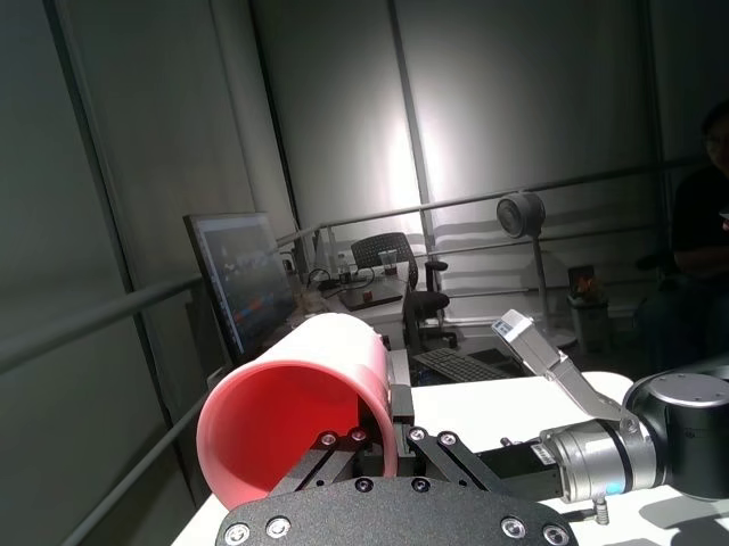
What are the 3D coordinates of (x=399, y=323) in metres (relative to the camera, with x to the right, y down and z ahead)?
(0.130, 0.175, 1.518)

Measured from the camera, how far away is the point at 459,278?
326.7 cm

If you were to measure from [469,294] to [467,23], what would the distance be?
1811 millimetres

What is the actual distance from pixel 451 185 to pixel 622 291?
53.43 inches

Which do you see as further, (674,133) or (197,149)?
(674,133)

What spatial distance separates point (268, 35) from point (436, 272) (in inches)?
81.48

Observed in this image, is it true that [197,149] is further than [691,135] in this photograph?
No

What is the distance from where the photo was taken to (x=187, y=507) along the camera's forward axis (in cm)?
140.0

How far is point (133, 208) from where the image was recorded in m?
1.392

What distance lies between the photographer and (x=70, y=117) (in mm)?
1177

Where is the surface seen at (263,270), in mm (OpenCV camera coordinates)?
(-302, -6, 1387)

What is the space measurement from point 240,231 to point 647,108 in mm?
2664

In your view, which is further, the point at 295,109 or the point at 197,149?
the point at 295,109

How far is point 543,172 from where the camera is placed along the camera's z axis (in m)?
2.945

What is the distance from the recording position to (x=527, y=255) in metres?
3.105

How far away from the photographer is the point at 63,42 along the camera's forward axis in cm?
119.4

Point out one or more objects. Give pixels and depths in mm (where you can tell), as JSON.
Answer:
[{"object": "monitor", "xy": [239, 284], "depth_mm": 1171}, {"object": "person", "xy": [701, 228]}, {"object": "cup", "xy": [299, 415]}, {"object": "office chair", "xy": [426, 304], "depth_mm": 2970}]

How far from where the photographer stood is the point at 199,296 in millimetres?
1349
